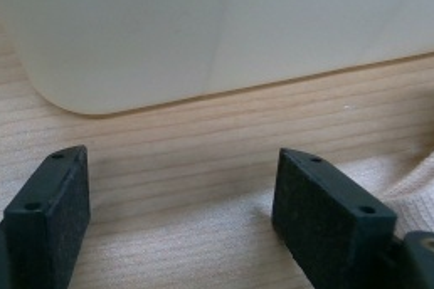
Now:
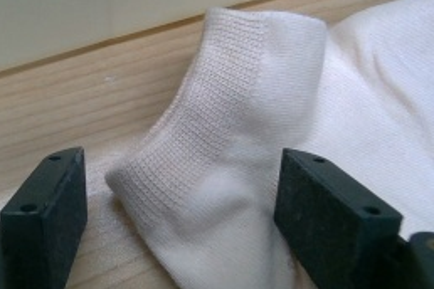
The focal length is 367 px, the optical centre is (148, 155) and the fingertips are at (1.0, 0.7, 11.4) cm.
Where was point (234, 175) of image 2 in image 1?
out of view
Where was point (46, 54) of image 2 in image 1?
[293, 76]
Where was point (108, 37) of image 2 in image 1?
[350, 65]
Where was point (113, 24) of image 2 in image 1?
[365, 52]
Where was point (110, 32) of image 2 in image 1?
[355, 60]
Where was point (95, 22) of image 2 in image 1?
[353, 49]
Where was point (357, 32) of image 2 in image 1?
out of view
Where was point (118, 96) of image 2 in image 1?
[361, 126]
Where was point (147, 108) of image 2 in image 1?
[394, 142]
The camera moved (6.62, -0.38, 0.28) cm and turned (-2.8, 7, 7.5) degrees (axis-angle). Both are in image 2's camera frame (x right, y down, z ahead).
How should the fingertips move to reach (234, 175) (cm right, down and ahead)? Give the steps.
In image 1: out of view, so can't triangulate
Depth ≈ 10.0 cm
Right of the camera = (x - centre x) · depth / focal length = (234 - 148) · 10.0 / 367 = 2.3 cm
Down from the camera = (y - centre y) · depth / focal length = (175 - 155) · 10.0 / 367 = 0.5 cm
From the fingertips = (right, down, depth) - fingertips = (2.3, 0.5, 10.0) - (1.0, 0.7, 11.4) = (1.3, -0.2, -1.4) cm
Would closing now pinch that exact spot? yes
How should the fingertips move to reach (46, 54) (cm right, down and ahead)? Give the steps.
In image 1: (293, 76)
Lens distortion: small
With the camera's turn undone = (293, 76) rotated by (2.8, -7, -7.5) degrees = (233, 45)
Disparity in x = 233 - 46 = 187 px
Pixels from centre = 233 - 148 = 85 px
Depth = (focal length · move right - pixels from centre · move ahead) / disparity = (367 · 6.62 - 85 · 0.28) / 187 = (2429.54 - 23.8) / 187 = 2405.74 / 187 = 12.9 cm
Right of the camera = (x - centre x) · depth / focal length = (46 - 148) · 12.9 / 367 = -3.6 cm
Down from the camera = (y - centre y) · depth / focal length = (54 - 155) · 12.9 / 367 = -3.6 cm
From the fingertips = (right, down, depth) - fingertips = (-3.6, -3.6, 12.9) - (1.0, 0.7, 11.4) = (-4.6, -4.3, 1.5) cm
Would closing now pinch that exact spot? no
